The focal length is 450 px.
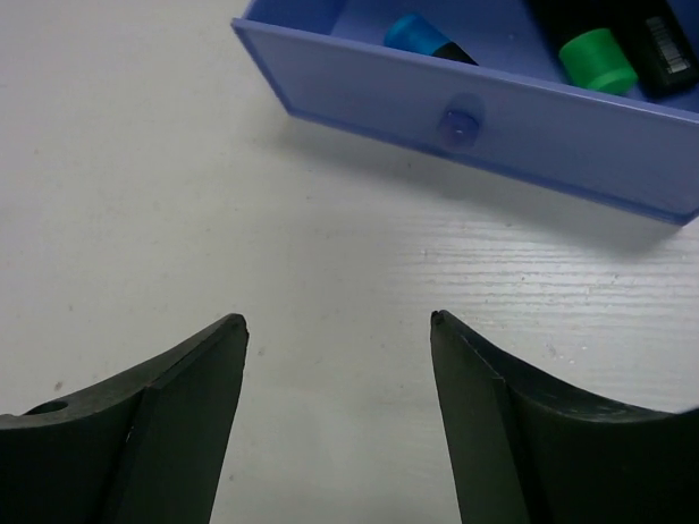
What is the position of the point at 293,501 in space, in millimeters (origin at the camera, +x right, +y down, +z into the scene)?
(-27, 116, 215)

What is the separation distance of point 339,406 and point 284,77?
0.174 m

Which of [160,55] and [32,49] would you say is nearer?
[160,55]

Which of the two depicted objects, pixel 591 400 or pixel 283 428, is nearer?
pixel 591 400

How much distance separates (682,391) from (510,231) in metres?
0.103

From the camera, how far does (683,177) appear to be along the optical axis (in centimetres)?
17.8

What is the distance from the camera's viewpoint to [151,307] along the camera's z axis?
0.264m

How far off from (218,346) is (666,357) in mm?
195

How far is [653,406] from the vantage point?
193 millimetres

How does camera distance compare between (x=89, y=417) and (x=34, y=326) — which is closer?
(x=89, y=417)

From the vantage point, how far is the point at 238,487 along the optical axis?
223mm

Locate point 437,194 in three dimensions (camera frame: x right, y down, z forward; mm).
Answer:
(48, -37, 245)

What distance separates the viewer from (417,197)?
247 mm

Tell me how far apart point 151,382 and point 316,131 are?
215 mm

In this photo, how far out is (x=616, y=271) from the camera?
0.698 feet

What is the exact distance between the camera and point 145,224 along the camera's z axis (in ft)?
0.928

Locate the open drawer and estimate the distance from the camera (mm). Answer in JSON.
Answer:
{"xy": [499, 119], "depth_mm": 195}

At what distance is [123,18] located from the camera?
346 mm
